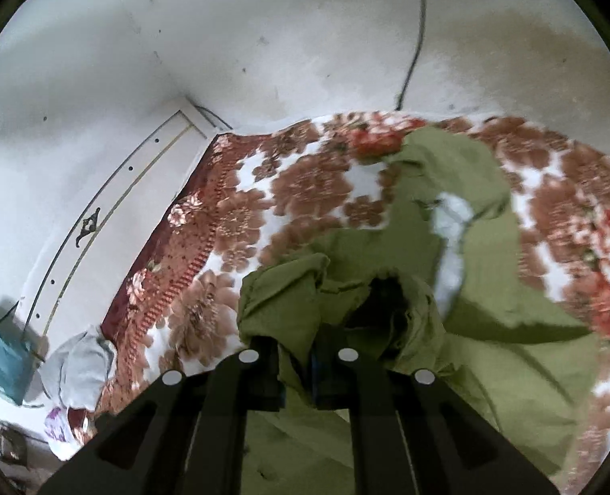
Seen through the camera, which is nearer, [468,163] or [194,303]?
[468,163]

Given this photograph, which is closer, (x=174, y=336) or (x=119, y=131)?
(x=174, y=336)

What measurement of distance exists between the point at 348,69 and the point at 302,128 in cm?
22.8

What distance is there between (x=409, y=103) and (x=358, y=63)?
0.162m

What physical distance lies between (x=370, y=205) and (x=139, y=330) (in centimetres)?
63.9

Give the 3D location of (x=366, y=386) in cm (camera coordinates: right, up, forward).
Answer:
(1.8, -4.0, 6.1)

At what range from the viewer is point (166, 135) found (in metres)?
0.754

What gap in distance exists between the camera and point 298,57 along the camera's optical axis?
0.518m

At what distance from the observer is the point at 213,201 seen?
2.221ft

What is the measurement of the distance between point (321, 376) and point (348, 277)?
319mm

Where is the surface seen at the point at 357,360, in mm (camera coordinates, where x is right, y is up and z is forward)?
(17, -37, 74)

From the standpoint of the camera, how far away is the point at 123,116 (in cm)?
62.0

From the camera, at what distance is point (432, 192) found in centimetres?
40.1

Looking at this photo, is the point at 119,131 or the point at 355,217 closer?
the point at 355,217

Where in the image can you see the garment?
(283, 305)

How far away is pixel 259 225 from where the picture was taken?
0.565 m

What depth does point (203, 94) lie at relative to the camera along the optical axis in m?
0.759

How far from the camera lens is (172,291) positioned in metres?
0.546
